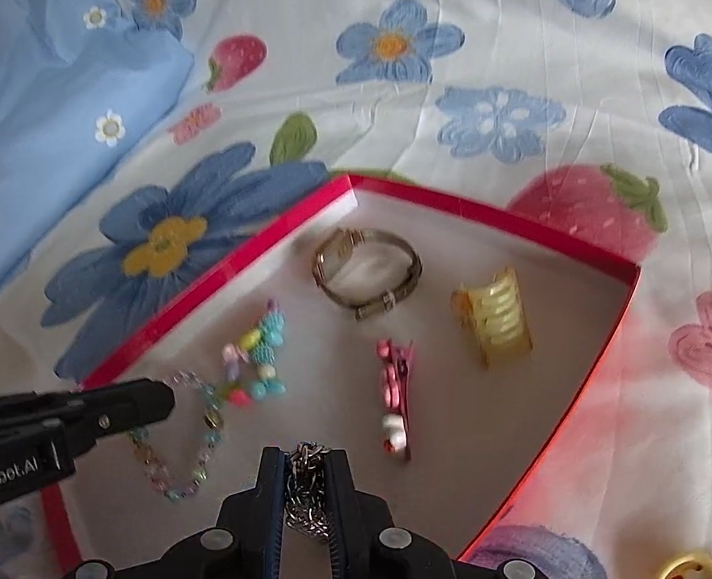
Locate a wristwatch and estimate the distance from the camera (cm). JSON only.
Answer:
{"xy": [366, 273], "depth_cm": 23.9}

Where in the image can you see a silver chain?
(307, 490)

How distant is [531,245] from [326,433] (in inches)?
5.81

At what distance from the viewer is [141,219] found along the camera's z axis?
0.36 meters

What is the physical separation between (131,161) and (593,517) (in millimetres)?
574

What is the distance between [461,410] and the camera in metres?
0.16

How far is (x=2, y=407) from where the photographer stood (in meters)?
0.13

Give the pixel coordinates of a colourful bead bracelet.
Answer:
(254, 356)

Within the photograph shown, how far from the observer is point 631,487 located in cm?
11.8

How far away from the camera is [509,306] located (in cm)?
16.4

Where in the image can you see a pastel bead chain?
(177, 476)

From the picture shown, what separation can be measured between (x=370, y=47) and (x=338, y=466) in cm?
43.5

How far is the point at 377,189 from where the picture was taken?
0.930ft

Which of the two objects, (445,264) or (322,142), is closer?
(445,264)

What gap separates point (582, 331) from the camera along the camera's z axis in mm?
172

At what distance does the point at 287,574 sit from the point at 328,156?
0.31 m

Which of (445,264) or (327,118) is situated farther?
(327,118)

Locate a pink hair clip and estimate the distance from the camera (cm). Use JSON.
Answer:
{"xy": [394, 398], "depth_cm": 16.0}

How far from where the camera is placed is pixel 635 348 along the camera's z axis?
0.530 ft

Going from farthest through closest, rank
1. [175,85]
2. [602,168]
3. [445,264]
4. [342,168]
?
[175,85] → [342,168] → [602,168] → [445,264]

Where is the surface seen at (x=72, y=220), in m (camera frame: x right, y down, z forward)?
(-0.348, -0.101, 0.418)

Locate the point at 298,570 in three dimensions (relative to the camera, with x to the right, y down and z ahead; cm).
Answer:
(-1.9, 10.5, 12.6)

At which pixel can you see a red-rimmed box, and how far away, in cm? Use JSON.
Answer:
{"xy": [224, 278], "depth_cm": 25.0}
